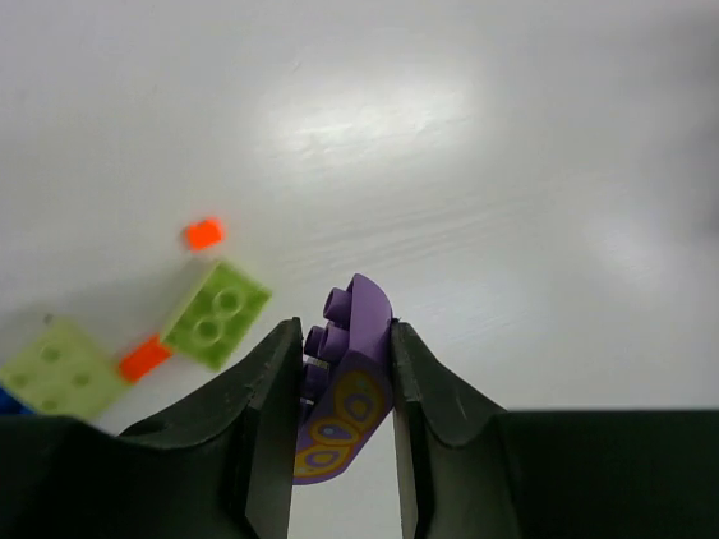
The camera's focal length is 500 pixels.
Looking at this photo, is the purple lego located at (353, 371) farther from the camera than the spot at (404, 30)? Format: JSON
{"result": false}
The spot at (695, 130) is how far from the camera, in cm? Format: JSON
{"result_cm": 36}
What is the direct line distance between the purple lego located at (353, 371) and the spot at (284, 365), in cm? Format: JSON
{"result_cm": 2}
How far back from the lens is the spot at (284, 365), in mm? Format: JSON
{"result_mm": 107}
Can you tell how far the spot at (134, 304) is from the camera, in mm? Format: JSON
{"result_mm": 240}
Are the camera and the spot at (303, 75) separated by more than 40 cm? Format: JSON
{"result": false}
